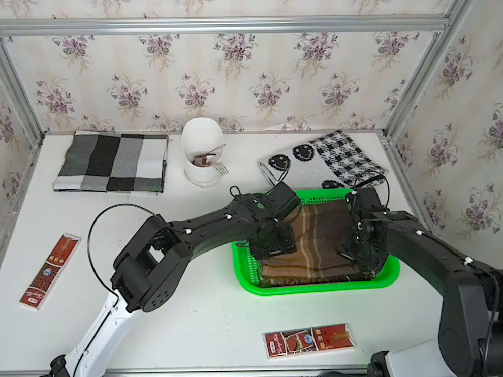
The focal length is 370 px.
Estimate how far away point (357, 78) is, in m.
1.14
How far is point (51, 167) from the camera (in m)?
1.14
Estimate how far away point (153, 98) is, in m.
1.17
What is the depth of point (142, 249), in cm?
57.5
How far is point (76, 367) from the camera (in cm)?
61.9
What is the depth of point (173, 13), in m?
0.97
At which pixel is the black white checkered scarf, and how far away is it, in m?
(94, 161), 1.122 m
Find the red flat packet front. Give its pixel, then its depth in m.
(333, 337), 0.809 m
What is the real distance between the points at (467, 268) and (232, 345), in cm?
51.3
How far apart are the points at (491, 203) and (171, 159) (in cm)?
83.5
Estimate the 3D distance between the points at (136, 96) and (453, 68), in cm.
89.5
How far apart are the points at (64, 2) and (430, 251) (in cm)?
95.4
